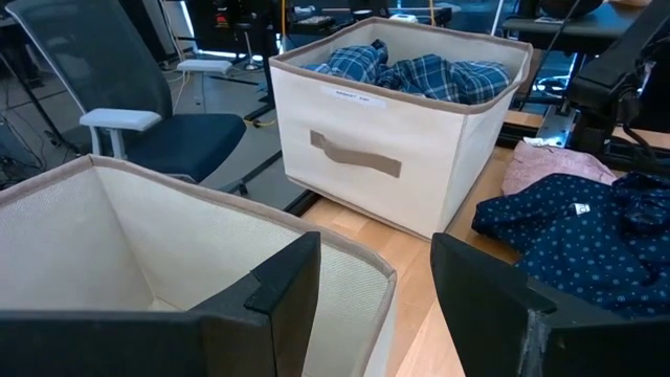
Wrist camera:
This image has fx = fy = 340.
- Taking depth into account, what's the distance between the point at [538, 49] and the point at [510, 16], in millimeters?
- 131 mm
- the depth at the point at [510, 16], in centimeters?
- 99 cm
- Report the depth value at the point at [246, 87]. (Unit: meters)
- 4.06 m
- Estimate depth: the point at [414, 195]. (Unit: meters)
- 0.46 m
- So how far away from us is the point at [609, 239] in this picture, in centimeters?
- 37 cm
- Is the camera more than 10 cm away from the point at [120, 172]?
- yes
